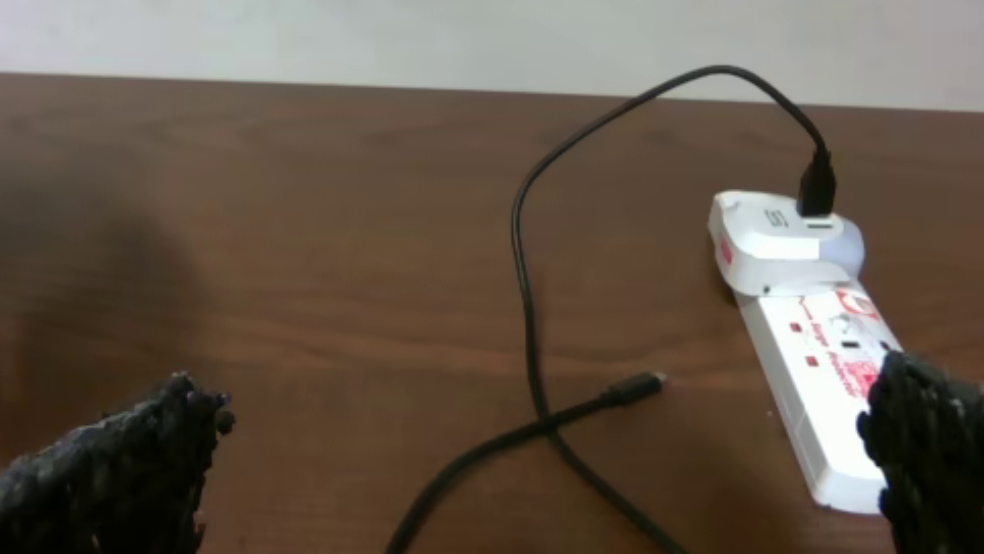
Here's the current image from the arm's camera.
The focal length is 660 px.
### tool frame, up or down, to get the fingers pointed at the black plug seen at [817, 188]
down

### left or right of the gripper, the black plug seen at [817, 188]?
right

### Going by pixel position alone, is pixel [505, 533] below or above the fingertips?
below

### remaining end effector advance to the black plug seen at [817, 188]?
approximately 23.5 centimetres

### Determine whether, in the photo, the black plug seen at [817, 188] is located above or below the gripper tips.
above

